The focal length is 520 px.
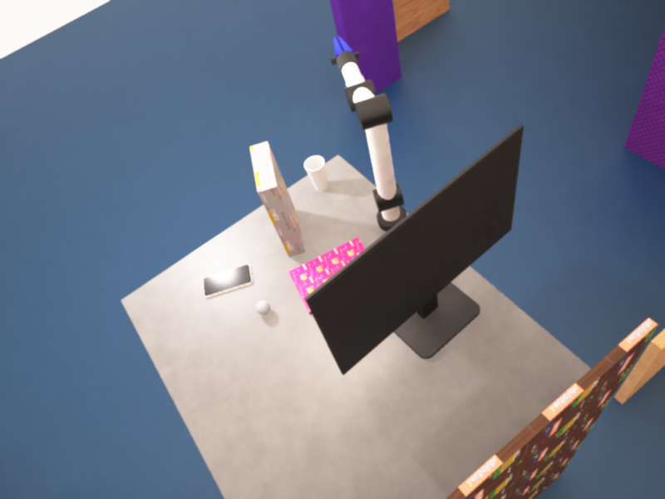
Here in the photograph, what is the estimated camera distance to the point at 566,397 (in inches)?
36.97

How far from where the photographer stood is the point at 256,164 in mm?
1468

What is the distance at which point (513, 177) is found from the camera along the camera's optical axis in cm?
124.2

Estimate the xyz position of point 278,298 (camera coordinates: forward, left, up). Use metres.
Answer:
(1.574, 0.162, -0.147)

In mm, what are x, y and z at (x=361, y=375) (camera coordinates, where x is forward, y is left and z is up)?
(1379, -76, -334)

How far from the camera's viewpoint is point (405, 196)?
2.897m

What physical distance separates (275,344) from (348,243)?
385mm

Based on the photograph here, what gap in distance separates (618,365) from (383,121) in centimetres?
73.7

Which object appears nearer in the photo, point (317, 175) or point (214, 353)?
point (214, 353)

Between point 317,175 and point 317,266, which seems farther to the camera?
point 317,175

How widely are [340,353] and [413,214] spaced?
1.234ft

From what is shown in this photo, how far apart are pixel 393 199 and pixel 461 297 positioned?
13.53 inches

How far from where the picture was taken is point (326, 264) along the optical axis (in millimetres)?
1589

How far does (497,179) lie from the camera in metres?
1.194

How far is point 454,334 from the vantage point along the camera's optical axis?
4.530ft

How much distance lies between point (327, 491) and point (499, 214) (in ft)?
2.612

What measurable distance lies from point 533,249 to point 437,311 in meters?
1.317

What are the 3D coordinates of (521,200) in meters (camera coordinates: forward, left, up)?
(2.720, -0.990, 0.254)

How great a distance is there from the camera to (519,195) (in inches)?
108.08

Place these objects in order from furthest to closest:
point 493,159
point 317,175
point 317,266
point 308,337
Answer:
point 317,175, point 317,266, point 308,337, point 493,159

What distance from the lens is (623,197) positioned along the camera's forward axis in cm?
260.6

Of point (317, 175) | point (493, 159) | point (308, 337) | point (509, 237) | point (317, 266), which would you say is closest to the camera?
point (493, 159)

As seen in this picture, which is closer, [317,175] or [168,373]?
[168,373]
